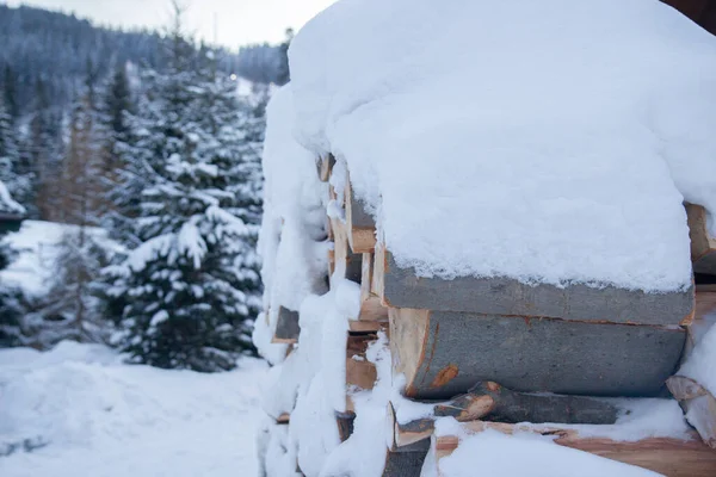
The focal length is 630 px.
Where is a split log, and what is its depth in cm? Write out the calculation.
Pixel: (526, 297)
Edge pixels: (376, 283), (691, 314)
Size in pixels = sqrt((691 - 376)**2 + (314 - 283)**2) = 317 px
True size ~ 34.0 cm
Distance from the camera = focal length * true size / size in pixels = 630 * 34.0 / 317 = 67.6 cm
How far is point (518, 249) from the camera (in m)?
0.678
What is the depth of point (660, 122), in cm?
71.8
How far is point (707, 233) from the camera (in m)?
0.710
